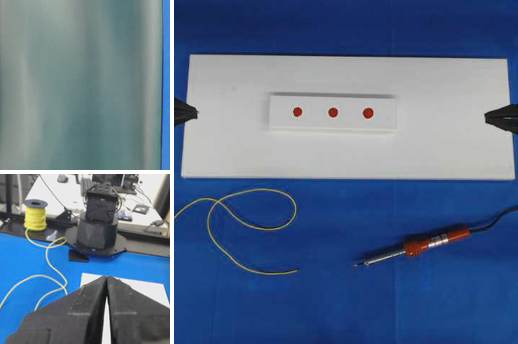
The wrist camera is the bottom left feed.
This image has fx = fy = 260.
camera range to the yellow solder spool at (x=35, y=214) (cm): 84.8
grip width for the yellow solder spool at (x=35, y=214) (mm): 69
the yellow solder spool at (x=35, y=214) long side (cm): 11.2
